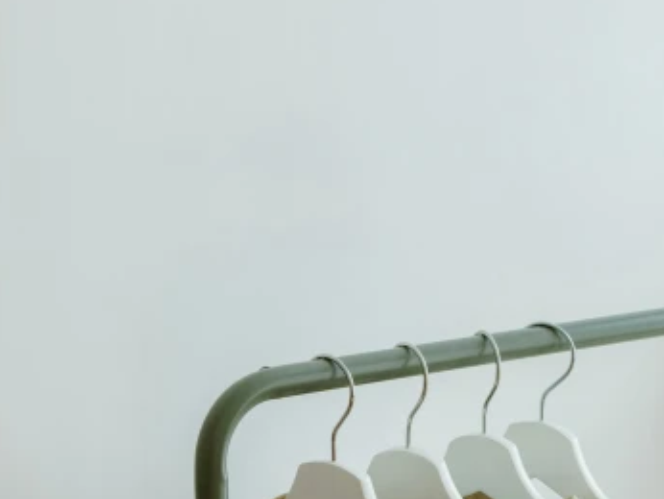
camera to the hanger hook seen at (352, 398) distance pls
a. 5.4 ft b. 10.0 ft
a. 5.4 ft
